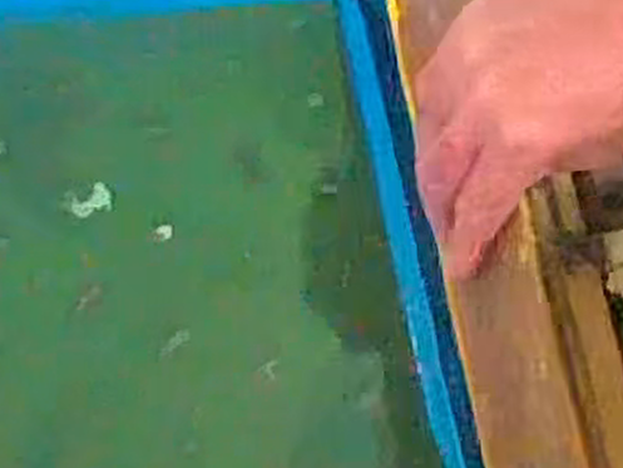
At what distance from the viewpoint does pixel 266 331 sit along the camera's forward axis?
1.796 feet

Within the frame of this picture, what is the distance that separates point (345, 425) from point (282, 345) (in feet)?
0.180

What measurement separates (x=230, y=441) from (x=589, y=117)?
0.828 feet

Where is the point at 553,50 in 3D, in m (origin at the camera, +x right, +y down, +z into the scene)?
(0.104, -0.079, 0.418)

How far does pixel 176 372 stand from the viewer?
1.794ft

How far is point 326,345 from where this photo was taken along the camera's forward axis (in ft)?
1.780

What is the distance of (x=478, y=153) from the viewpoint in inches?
17.32

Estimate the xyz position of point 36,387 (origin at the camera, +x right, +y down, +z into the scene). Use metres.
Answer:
(-0.138, 0.078, 0.550)

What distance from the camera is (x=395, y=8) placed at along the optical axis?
1.943 feet

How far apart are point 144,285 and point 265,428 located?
10.3 cm

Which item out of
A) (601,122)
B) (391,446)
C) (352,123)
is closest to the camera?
(601,122)

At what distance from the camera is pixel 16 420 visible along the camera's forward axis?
54.8 centimetres

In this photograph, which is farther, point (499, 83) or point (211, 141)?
point (211, 141)

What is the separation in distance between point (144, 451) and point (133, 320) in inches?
2.70

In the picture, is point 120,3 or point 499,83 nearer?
point 499,83

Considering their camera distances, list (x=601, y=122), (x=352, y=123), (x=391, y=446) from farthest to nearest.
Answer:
(x=352, y=123) > (x=391, y=446) > (x=601, y=122)

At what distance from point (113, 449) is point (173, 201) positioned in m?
0.140

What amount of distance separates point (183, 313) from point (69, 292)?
0.062 meters

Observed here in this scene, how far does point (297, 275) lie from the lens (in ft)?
1.833

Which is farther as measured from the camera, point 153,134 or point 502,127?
point 153,134

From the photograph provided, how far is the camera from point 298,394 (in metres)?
0.537

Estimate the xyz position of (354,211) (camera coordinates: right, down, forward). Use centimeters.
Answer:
(2.5, -1.3, 57.2)

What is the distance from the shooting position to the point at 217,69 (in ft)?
2.044
